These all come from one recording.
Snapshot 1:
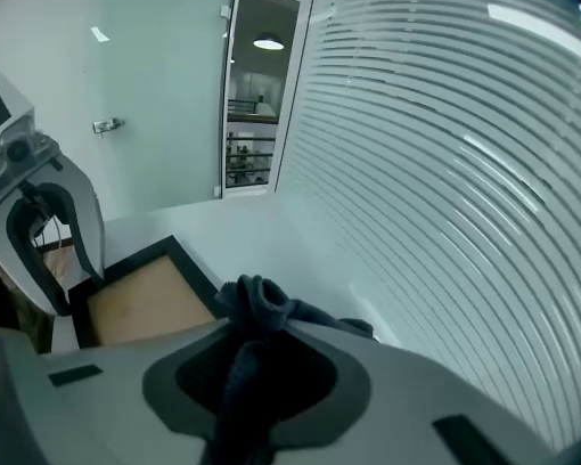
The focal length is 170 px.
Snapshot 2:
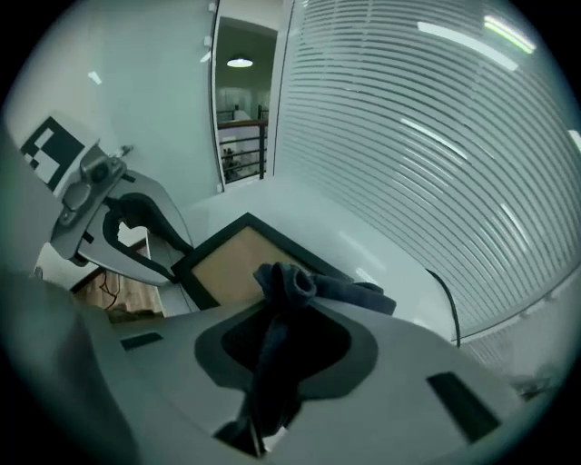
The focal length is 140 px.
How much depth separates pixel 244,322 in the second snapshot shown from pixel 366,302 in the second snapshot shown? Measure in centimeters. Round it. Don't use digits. Three centimetres
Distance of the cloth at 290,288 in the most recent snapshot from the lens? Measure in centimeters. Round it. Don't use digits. Eight centimetres
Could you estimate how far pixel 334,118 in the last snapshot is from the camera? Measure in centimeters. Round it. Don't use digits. Thirty-one centimetres
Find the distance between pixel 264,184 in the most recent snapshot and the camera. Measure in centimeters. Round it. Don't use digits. Twenty-seven centimetres
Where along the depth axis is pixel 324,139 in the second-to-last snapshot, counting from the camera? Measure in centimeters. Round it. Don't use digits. Thirty-eight centimetres
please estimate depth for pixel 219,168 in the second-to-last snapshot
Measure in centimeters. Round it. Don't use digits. One hundred twenty-seven centimetres
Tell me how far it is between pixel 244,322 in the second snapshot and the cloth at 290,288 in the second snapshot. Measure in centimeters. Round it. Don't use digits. Three centimetres
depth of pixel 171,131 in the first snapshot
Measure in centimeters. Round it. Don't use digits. Ninety centimetres
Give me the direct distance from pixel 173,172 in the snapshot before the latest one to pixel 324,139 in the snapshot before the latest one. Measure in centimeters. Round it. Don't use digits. One hundred twenty-two centimetres
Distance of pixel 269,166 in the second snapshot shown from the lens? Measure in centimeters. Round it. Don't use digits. Sixty centimetres
